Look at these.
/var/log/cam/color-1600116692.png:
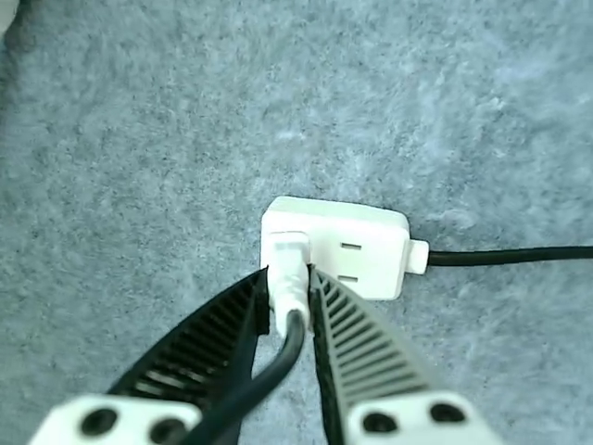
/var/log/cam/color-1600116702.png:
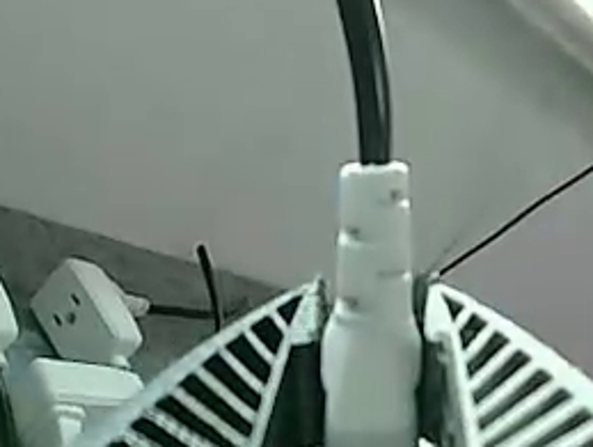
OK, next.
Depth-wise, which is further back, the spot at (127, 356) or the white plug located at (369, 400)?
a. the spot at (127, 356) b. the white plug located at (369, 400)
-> a.
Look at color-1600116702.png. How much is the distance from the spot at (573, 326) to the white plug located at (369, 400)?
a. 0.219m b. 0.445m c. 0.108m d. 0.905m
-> d.
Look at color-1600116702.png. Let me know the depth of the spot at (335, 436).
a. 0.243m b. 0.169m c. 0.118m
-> c.
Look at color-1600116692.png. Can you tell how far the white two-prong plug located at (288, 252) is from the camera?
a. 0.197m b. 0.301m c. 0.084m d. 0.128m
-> d.
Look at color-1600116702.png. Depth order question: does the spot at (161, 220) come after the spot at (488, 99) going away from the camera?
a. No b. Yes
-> a.
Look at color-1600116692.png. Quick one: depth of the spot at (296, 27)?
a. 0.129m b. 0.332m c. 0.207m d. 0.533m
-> a.
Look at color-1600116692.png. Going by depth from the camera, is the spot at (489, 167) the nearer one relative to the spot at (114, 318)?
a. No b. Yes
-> b.
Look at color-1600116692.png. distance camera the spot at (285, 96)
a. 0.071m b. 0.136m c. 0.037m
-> b.
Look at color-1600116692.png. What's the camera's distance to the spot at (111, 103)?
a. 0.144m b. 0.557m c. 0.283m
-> a.
